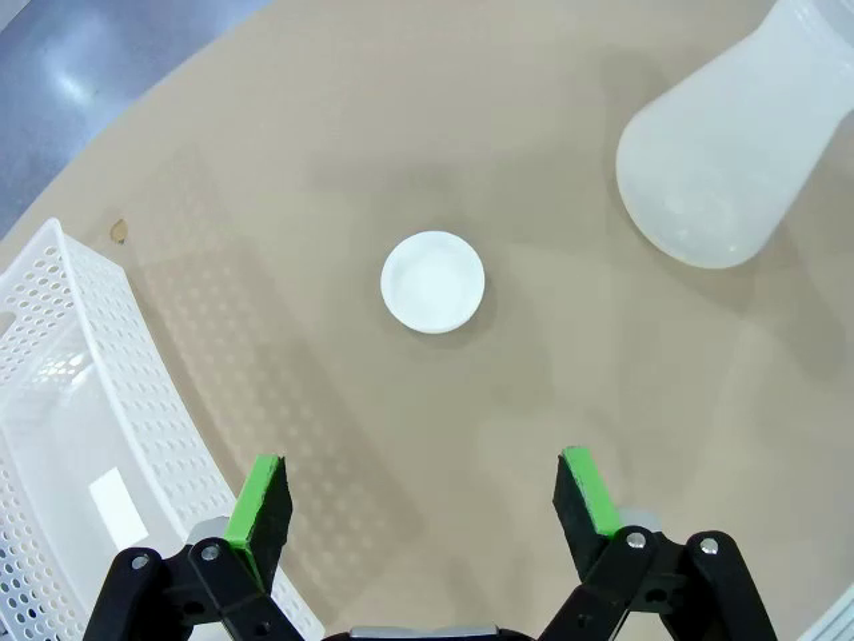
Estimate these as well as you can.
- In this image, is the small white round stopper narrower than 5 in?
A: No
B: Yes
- B
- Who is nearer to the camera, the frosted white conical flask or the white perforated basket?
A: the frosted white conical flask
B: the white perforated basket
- A
